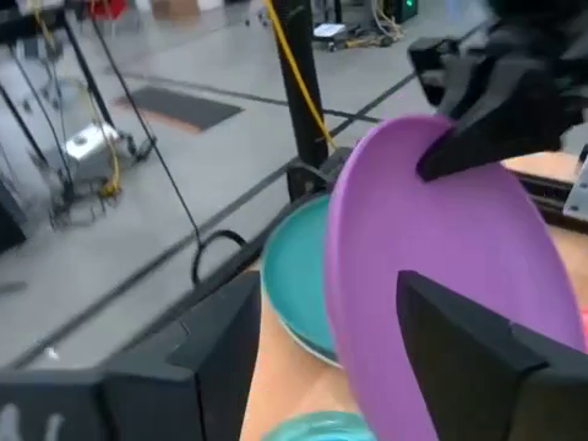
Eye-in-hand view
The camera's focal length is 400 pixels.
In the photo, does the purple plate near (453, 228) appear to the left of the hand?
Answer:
no
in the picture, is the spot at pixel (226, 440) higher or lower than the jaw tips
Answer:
lower
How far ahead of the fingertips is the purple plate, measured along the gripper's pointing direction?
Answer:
4.9 in
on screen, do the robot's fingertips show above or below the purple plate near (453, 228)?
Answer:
below
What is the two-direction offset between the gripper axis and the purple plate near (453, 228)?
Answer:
right 3.4 in, then down 1.1 in
